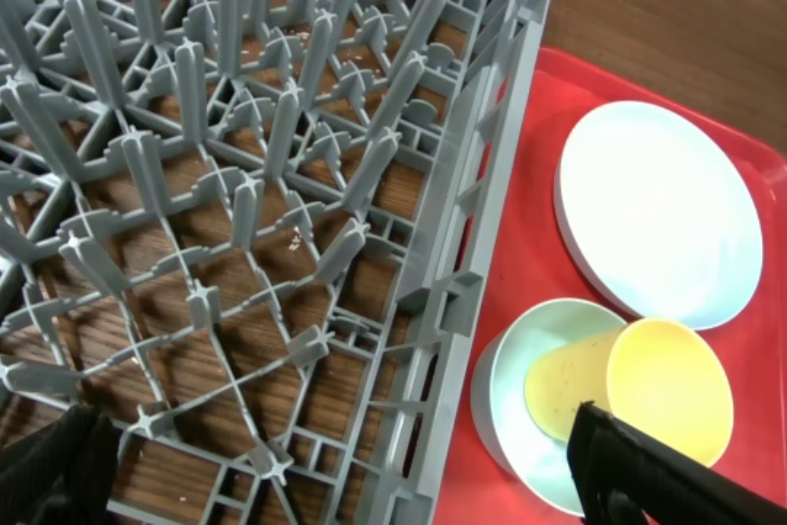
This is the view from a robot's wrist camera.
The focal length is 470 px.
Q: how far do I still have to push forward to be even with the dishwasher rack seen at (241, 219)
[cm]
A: 14.8
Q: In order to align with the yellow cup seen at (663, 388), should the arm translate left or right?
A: right
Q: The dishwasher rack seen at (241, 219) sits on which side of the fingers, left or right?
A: left
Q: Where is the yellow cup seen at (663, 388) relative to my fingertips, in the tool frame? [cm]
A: 16.1 right, 8.7 down and 11.3 forward
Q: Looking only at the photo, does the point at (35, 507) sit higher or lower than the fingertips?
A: lower
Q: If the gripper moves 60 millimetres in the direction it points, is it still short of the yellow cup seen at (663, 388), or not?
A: yep
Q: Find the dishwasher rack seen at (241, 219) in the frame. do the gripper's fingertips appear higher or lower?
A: lower
